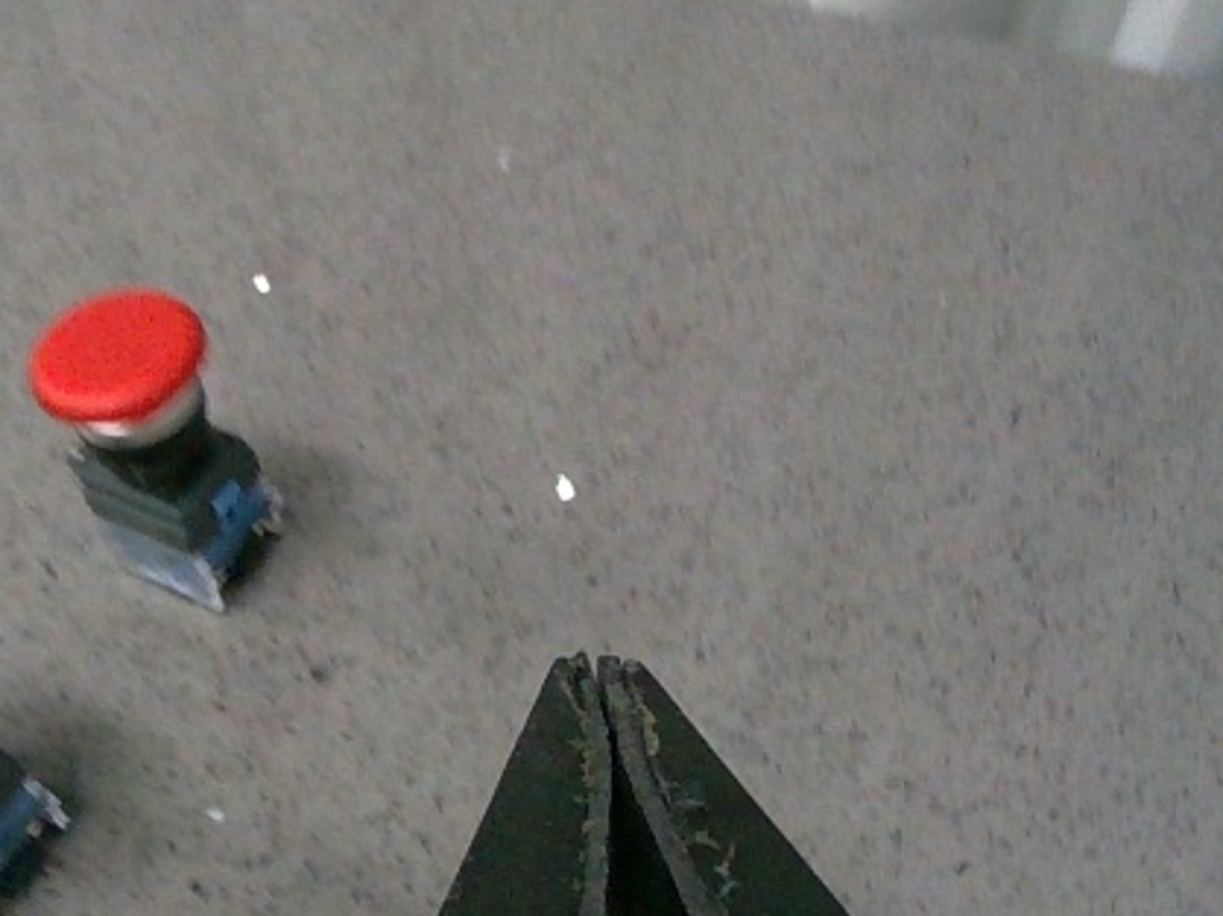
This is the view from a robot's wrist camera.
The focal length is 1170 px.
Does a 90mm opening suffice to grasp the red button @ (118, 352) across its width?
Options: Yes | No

Yes

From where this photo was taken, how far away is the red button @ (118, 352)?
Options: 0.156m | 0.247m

0.247m

